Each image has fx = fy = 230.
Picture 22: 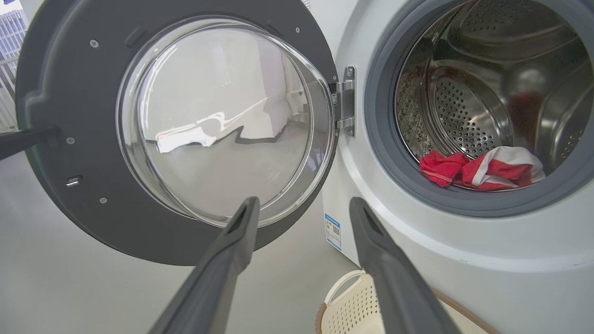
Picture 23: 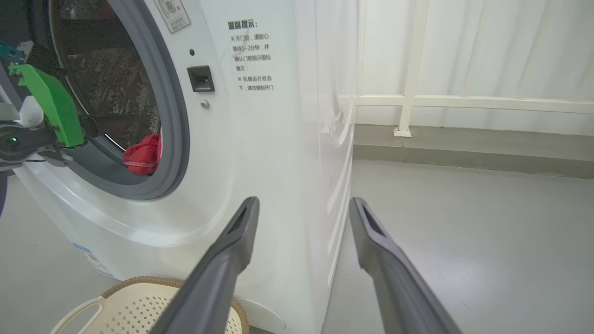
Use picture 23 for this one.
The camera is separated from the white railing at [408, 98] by 0.90 m.
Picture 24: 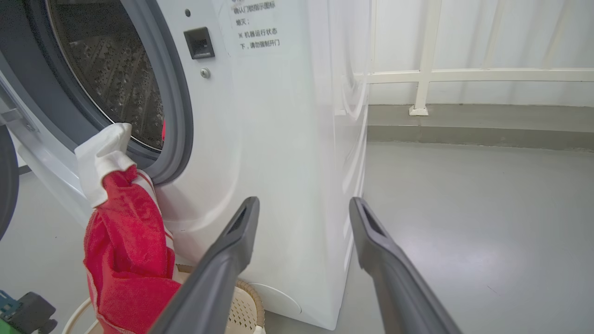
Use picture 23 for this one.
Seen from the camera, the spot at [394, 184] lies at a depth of 0.84 m.
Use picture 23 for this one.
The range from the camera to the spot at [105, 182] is 0.34 m.
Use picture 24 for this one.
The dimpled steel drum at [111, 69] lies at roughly 0.47 m from the camera.
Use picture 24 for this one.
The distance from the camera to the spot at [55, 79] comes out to 0.33 m.
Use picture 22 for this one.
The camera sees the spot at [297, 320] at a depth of 0.52 m.
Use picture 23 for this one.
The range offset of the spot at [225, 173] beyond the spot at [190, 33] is 0.06 m.
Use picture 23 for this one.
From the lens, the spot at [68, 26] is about 0.38 m away.
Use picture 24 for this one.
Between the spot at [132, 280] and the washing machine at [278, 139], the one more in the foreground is the washing machine at [278, 139].
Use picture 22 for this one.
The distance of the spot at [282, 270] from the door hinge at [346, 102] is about 0.50 m.
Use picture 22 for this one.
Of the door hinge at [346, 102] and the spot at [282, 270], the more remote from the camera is the spot at [282, 270].
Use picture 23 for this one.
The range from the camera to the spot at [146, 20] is 0.18 m.
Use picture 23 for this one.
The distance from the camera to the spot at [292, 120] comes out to 0.17 m.
